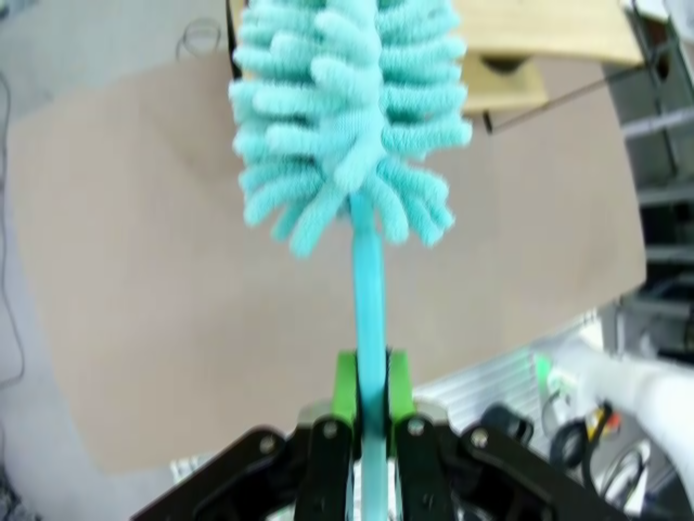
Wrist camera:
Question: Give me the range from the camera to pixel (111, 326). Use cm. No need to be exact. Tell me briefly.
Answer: 51 centimetres or so.

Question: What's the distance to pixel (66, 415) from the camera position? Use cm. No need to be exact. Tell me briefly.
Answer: 123 centimetres or so.

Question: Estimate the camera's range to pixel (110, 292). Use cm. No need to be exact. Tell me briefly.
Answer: That's 51 centimetres.

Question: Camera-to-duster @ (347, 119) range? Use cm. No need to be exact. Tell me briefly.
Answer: It's 11 centimetres away.

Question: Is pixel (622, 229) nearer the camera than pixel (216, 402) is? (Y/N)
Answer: N

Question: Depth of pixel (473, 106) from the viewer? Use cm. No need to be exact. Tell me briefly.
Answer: Around 45 centimetres.

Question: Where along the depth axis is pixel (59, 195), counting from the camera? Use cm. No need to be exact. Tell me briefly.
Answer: 48 centimetres, roughly.

